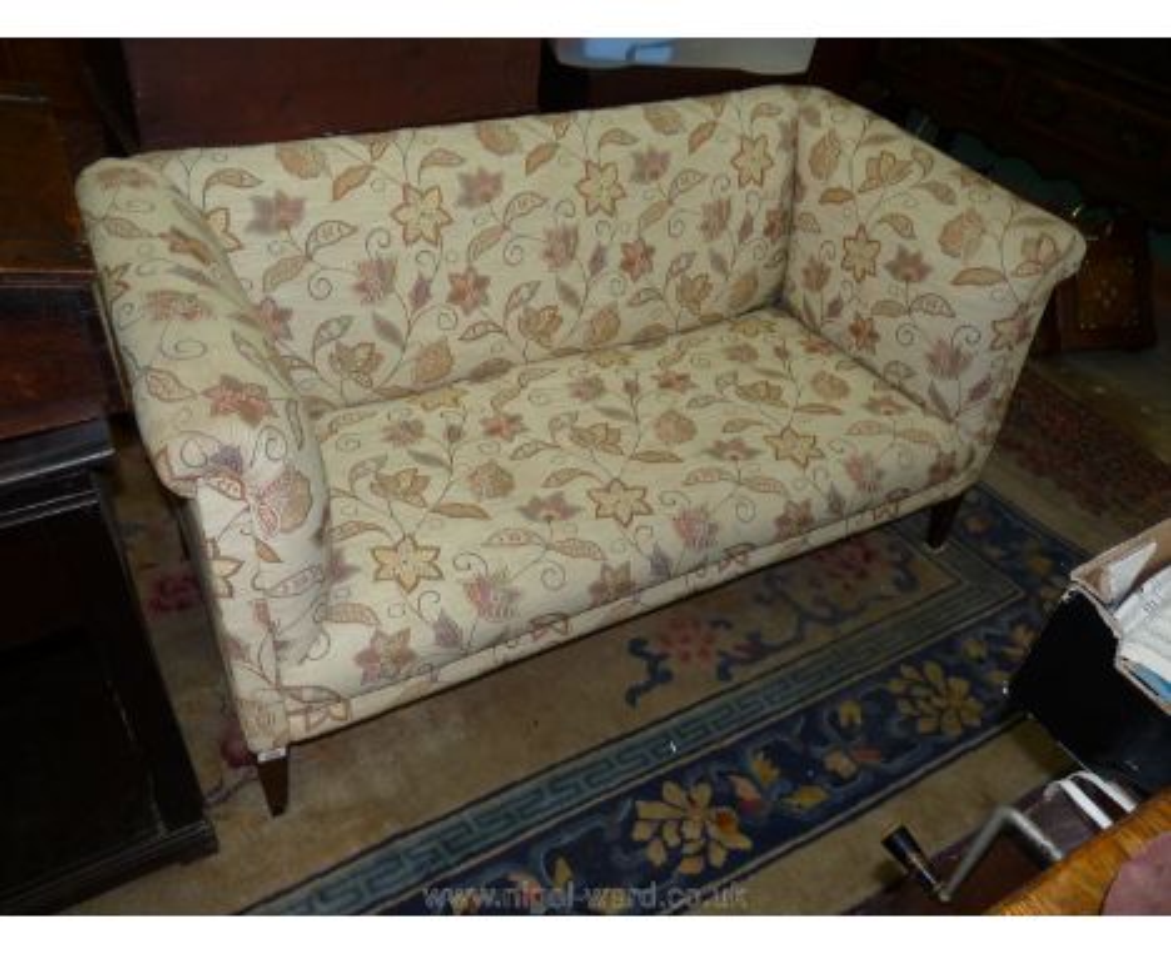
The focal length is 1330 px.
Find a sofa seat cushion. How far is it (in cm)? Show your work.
Pixel: (594, 486)
Opposite edges: (334, 566), (904, 396)
Span in the image = sqrt((904 - 334)^2 + (566 - 396)^2) = 595 px
Physical span ≈ 116.2 cm
Depth = focal length * physical span / span in the image = 1330 * 116.2 / 595 = 259.7 cm
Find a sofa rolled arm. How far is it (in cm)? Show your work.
Pixel: (213, 426)
Opposite edges: (128, 161), (283, 742)
Span in the image = sqrt((283 - 128)^2 + (742 - 161)^2) = 601 px
Physical span ≈ 95.7 cm
Depth = focal length * physical span / span in the image = 1330 * 95.7 / 601 = 211.8 cm
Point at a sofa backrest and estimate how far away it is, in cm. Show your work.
Pixel: (501, 239)
Opposite edges: (236, 269), (786, 203)
Span in the image = sqrt((786 - 236)^2 + (269 - 203)^2) = 554 px
Physical span ≈ 113.1 cm
Depth = focal length * physical span / span in the image = 1330 * 113.1 / 554 = 271.5 cm
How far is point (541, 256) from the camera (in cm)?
277.0
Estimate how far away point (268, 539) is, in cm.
209.8
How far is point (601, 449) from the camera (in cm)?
265.3
